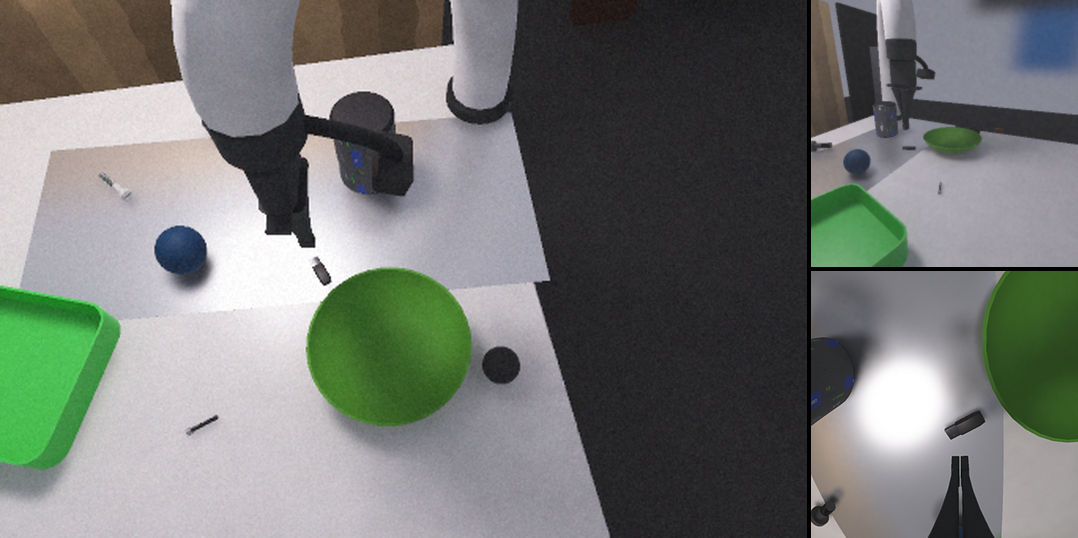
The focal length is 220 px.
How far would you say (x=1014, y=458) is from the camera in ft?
0.721

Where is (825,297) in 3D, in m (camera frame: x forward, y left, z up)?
(0.179, 0.122, 0.106)

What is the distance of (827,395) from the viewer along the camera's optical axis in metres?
0.157

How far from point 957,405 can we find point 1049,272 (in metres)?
0.147

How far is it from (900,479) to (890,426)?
0.069 m

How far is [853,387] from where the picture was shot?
0.208m

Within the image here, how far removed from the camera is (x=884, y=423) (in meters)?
0.218

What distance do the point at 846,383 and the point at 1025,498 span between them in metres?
0.238

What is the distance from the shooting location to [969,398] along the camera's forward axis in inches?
7.94

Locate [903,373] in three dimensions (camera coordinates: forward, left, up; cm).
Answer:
(19.9, 3.9, 2.9)

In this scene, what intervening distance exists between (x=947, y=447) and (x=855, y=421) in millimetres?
102

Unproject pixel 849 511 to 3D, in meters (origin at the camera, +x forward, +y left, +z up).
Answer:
(0.271, 0.141, -0.153)

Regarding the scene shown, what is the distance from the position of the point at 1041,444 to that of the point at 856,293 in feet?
0.786

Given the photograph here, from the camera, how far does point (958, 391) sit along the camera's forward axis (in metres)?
0.200

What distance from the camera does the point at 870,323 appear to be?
0.610ft

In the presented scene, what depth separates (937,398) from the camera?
0.204 m

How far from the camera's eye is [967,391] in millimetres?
200
